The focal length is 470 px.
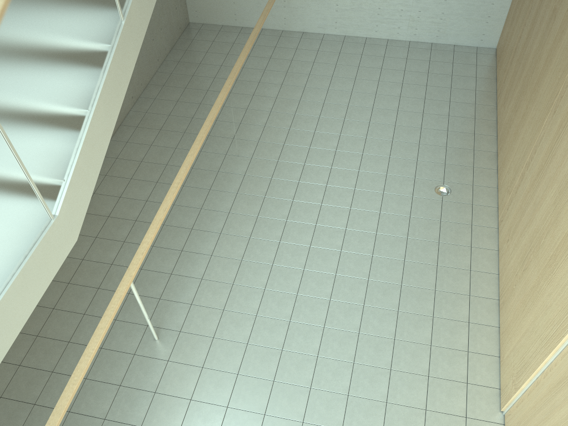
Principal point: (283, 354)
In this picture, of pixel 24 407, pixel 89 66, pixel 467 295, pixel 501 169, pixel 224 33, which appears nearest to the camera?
pixel 89 66

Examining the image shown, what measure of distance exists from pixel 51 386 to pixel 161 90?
4583 millimetres

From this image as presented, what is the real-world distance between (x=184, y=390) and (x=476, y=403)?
2.45 m

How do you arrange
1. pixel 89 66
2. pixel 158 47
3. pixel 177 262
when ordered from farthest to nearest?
pixel 158 47 > pixel 177 262 > pixel 89 66

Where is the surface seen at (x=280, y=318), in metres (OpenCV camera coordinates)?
(-0.03, -0.33, 4.41)

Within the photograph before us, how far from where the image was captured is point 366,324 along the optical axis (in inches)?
171

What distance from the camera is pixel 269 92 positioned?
6390 mm

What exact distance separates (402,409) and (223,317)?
1.82m

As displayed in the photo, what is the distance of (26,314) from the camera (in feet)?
8.90

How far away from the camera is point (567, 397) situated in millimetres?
2820

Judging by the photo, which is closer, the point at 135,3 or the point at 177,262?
the point at 135,3

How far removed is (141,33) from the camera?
3361 millimetres

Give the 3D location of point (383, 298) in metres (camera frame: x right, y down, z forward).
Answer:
(0.95, -0.53, 4.50)

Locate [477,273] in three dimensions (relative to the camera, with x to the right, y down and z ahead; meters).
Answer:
(1.91, -0.80, 4.64)

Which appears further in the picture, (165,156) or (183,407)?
(165,156)

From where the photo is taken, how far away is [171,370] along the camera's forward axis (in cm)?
414

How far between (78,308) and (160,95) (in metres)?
3.63

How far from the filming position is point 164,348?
4270mm

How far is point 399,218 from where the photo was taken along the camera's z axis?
5.06m

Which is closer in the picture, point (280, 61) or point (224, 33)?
point (280, 61)

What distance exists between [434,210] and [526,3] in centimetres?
284

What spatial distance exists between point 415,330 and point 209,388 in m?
1.92

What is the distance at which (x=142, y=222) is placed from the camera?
5126 mm
